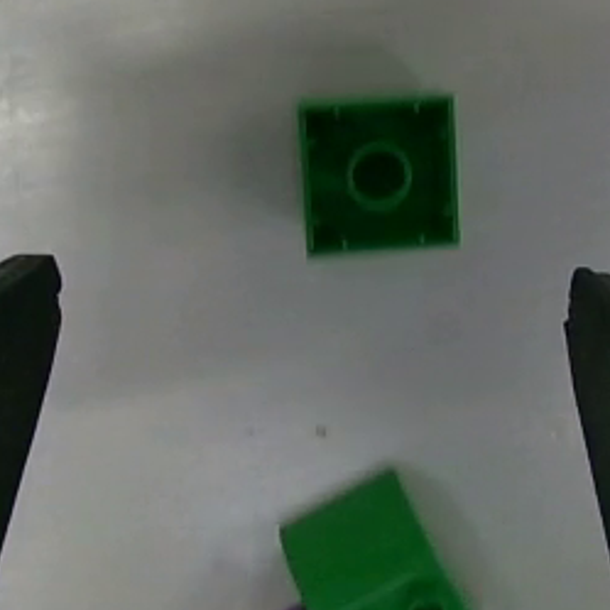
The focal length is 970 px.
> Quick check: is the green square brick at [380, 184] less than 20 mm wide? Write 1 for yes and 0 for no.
0
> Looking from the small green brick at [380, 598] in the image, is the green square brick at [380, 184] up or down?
up
